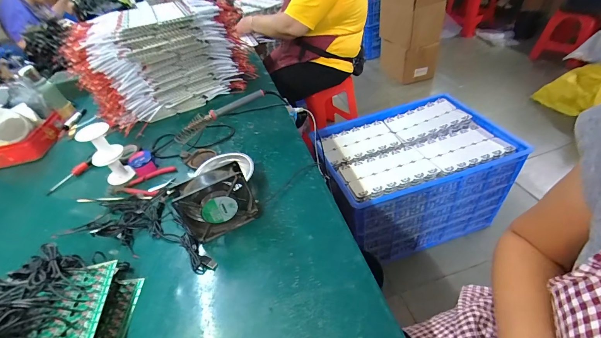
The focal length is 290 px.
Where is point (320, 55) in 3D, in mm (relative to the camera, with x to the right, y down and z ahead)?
(91, -532, 1339)

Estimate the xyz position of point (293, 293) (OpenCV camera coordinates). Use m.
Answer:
(-0.010, 0.186, 0.428)

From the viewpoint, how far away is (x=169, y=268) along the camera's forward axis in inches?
19.43

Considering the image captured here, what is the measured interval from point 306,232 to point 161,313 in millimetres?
257

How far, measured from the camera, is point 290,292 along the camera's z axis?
1.409 ft

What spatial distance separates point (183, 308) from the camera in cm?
44.0

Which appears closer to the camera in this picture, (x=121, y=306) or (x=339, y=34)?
(x=121, y=306)

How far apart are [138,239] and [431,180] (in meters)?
0.848

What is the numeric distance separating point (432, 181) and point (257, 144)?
59.7cm

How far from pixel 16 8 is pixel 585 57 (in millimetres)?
3503

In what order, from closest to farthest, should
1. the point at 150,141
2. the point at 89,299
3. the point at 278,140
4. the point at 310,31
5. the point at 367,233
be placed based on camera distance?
the point at 89,299 < the point at 278,140 < the point at 150,141 < the point at 367,233 < the point at 310,31

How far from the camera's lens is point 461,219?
3.757ft

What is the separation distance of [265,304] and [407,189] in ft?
2.174

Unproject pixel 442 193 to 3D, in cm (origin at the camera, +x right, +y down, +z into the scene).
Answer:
(49.8, 8.6, 100.5)

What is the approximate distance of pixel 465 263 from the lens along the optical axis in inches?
44.70

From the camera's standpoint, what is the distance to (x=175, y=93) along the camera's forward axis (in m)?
0.852

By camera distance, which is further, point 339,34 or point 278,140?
point 339,34

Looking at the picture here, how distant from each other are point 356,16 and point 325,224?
3.947 ft

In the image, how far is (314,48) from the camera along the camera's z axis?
4.359ft

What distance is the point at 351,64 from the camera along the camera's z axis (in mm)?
1447

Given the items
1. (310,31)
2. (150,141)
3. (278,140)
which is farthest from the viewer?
(310,31)

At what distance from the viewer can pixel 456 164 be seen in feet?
3.229

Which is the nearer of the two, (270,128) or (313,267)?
(313,267)
